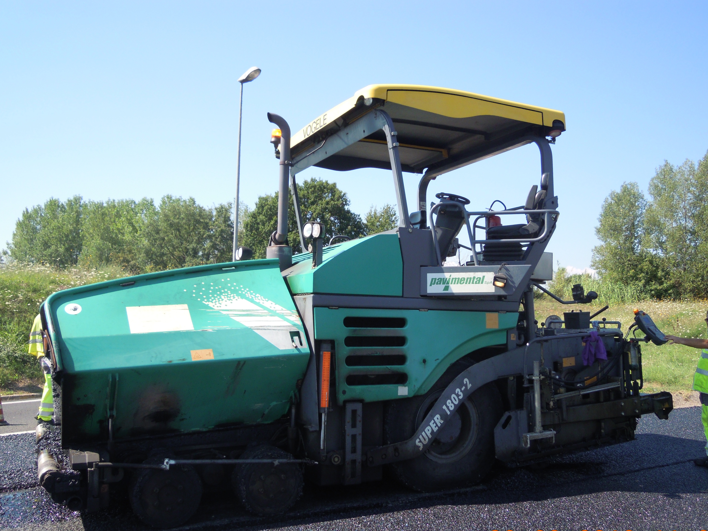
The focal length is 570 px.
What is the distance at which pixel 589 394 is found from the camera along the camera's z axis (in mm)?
4986

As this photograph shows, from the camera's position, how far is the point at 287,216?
458 cm

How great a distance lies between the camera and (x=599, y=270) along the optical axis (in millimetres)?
42125

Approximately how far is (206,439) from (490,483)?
2.23 metres

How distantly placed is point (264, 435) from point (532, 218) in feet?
9.26

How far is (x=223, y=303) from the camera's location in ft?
12.2

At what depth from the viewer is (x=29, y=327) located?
1244cm

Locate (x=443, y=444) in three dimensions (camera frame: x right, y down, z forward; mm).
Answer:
(671, 1348, 4248)

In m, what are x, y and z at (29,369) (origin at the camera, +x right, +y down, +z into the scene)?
(-6.40, 2.04, 11.20)

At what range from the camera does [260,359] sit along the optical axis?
3.47 metres

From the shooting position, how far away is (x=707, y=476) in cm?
475

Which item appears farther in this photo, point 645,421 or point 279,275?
point 645,421

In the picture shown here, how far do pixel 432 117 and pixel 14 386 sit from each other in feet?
32.5

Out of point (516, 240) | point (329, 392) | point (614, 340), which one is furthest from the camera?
point (614, 340)

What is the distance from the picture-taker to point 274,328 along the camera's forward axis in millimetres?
3661

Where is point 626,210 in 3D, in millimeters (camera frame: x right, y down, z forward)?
(20234, -4083, 41796)

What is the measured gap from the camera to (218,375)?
11.2 feet

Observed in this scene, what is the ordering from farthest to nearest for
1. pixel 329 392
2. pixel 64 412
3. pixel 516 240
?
pixel 516 240
pixel 329 392
pixel 64 412

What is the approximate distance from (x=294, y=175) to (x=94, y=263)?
2045cm

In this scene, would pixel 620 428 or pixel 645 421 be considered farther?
pixel 645 421

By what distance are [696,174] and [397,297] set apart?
42.4 metres

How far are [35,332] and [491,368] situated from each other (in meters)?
4.92
